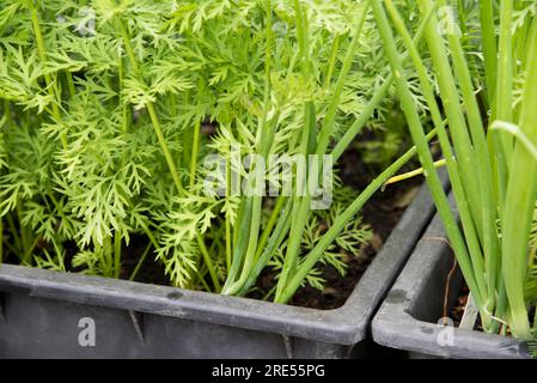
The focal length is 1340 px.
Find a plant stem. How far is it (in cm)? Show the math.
Pixel: (152, 111)
Edges: (119, 19), (181, 193)
Size in pixels = sqrt((181 - 119)**2 + (193 - 19)**2) = 185 px
True size ~ 17.0 cm
Distance = focal length * true size / size in pixels = 1340 * 17.0 / 185 = 123.1 cm
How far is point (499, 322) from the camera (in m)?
1.18
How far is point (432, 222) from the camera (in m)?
1.37
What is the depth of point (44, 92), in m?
1.27
